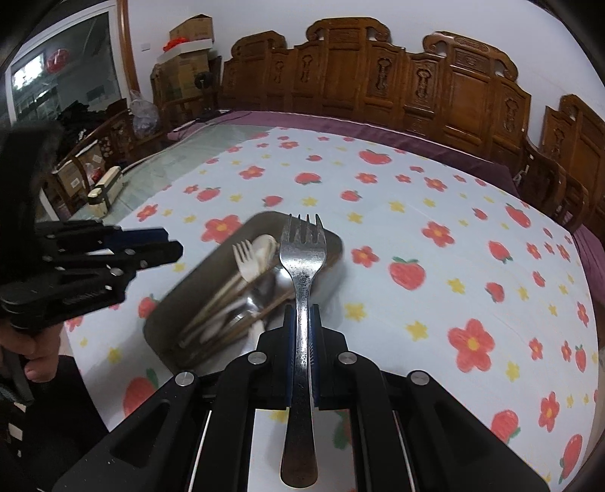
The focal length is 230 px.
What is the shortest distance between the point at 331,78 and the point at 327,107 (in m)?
0.189

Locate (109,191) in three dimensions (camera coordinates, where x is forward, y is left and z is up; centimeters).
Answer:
(45.7, 52.1, 17.3)

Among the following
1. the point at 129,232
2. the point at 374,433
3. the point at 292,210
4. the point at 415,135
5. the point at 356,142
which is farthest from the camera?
the point at 415,135

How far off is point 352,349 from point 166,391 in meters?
0.194

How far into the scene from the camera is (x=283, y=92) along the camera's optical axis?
126.7 cm

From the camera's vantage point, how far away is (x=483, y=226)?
0.330 meters

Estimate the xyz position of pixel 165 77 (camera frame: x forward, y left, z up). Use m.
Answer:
(1.213, 1.096, 1.434)

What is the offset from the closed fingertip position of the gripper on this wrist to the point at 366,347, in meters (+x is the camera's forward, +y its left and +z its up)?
(0.088, -0.065, -0.057)

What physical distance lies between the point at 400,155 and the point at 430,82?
2.546ft

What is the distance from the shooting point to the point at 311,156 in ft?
1.697

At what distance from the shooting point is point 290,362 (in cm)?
7.9

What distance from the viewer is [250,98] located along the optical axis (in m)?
1.416

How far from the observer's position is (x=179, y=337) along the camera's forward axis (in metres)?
0.224

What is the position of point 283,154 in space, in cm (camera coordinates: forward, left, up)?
(53.6, 4.3, 24.8)

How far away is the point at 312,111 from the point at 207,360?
1431 mm

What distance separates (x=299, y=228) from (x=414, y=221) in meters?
0.269

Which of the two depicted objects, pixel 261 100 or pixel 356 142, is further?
pixel 261 100

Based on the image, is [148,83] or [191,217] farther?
[148,83]

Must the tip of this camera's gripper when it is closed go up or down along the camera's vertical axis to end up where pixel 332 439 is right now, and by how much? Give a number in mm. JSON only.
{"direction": "down", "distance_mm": 125}

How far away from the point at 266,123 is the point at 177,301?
1.189 m

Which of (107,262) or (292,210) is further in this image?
(292,210)

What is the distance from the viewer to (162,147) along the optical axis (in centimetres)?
145.5

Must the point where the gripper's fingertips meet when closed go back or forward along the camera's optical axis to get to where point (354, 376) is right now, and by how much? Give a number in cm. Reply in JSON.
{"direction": "back", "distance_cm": 6.0}

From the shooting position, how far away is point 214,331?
0.732 feet

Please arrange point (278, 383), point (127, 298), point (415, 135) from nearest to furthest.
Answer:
point (278, 383) < point (127, 298) < point (415, 135)

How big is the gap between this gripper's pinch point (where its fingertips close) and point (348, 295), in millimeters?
142

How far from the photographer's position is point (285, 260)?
13.6cm
